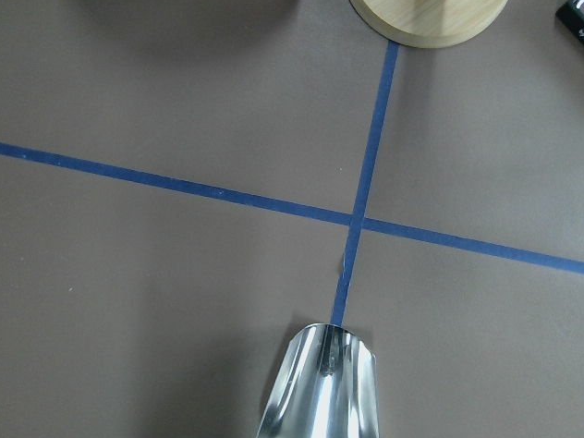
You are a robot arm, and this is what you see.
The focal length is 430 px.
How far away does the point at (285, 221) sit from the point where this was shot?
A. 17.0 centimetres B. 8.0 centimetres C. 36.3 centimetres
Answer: C
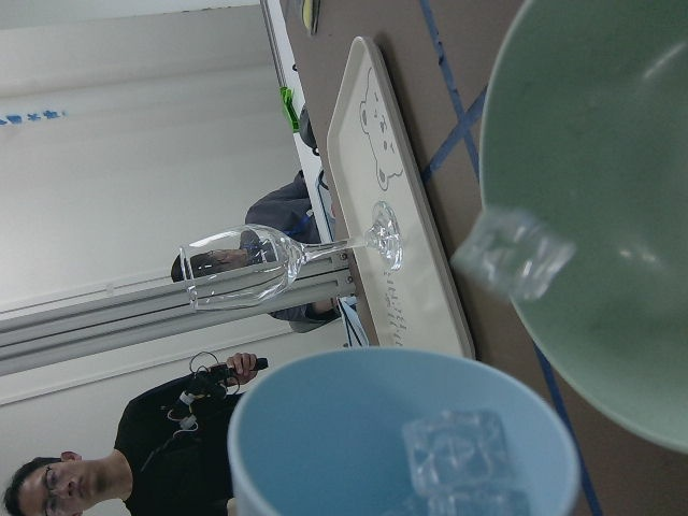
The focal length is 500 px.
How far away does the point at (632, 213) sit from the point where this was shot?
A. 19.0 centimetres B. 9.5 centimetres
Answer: A
